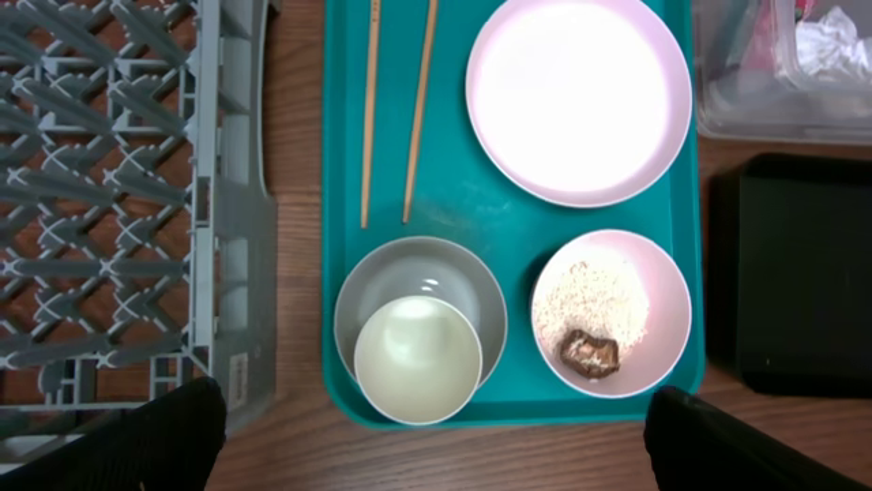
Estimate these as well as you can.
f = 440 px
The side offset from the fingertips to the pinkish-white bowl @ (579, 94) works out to 4.7 in right.
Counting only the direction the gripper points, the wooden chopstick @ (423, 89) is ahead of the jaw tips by 12.1 in.
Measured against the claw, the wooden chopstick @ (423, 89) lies left.
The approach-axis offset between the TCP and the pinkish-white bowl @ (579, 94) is 12.4 in.
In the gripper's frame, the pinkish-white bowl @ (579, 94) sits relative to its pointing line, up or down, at 0.9 in up.
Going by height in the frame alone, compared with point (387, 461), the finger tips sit higher.
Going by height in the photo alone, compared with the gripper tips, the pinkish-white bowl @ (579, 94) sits higher.
